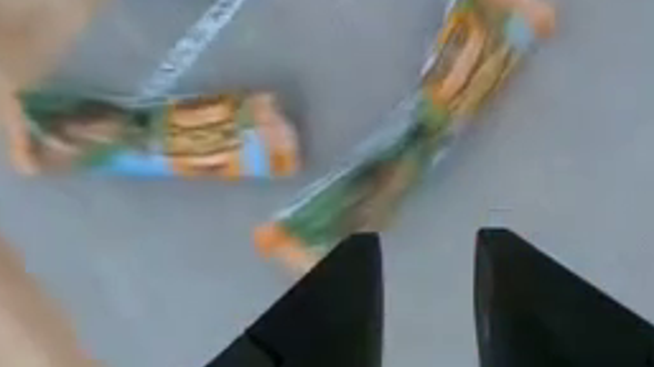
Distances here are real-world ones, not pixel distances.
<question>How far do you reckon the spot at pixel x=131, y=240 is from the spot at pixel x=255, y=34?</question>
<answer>4.1 inches</answer>
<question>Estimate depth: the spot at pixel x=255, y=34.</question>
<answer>13.4 inches</answer>
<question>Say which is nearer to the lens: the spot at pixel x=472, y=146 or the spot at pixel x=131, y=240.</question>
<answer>the spot at pixel x=472, y=146</answer>
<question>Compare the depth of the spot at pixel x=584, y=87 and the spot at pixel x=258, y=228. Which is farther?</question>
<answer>the spot at pixel x=258, y=228</answer>
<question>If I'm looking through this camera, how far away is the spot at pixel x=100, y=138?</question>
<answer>13.6 inches</answer>
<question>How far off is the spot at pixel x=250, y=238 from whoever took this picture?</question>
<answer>13.5 inches</answer>
